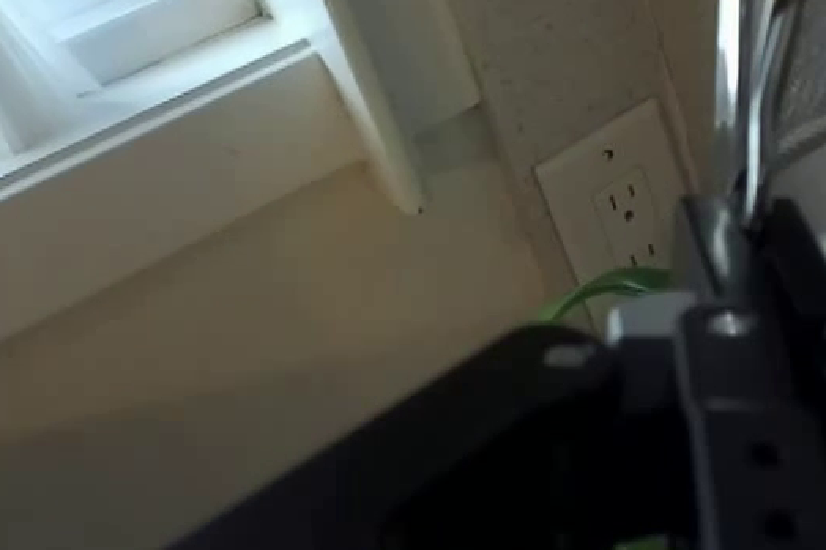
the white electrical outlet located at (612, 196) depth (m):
0.615
